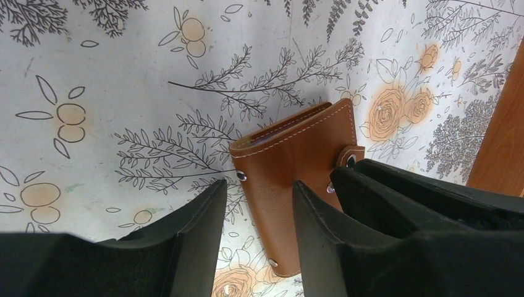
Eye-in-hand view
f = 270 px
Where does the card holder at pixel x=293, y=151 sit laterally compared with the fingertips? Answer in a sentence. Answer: Seen from the wrist camera, the card holder is offset from the fingertips by 19 millimeters right.
